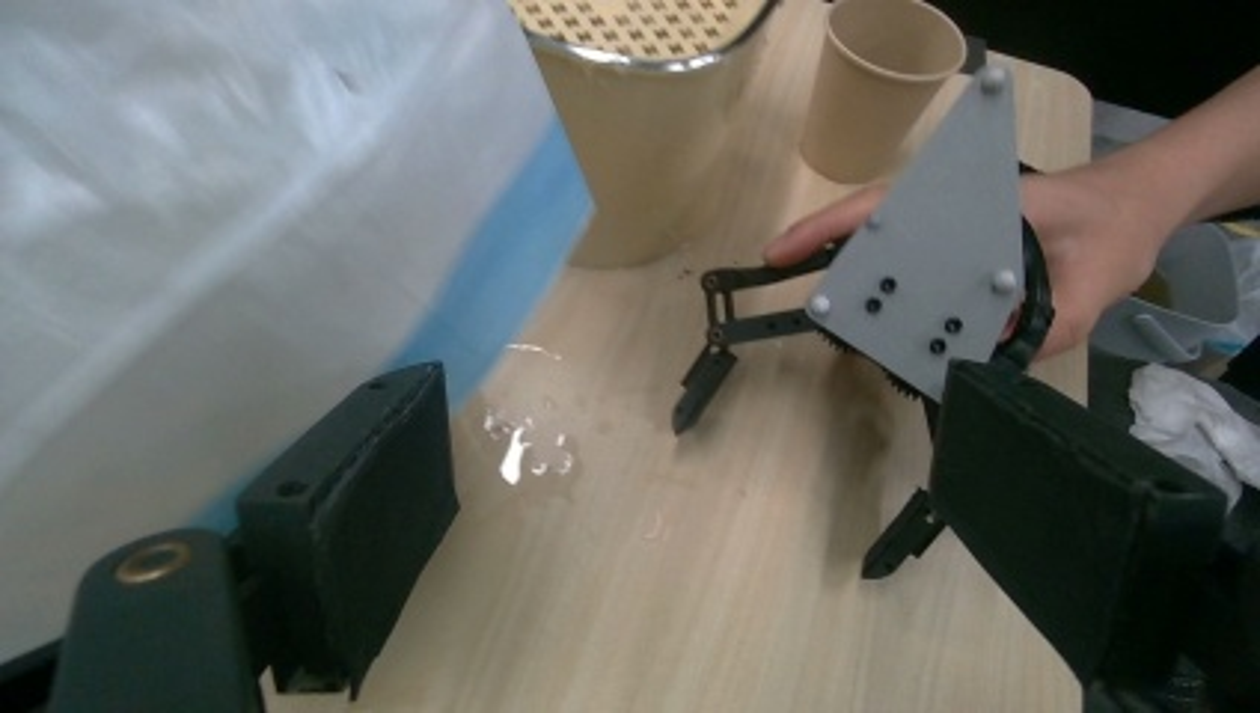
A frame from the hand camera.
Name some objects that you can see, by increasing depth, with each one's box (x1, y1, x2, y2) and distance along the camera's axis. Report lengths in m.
1. white plastic bag: [0, 0, 591, 662], 0.075 m
2. beige metal container: [511, 0, 773, 267], 0.240 m
3. white cloth: [1129, 365, 1260, 508], 0.364 m
4. brown paper cup: [799, 0, 966, 184], 0.375 m

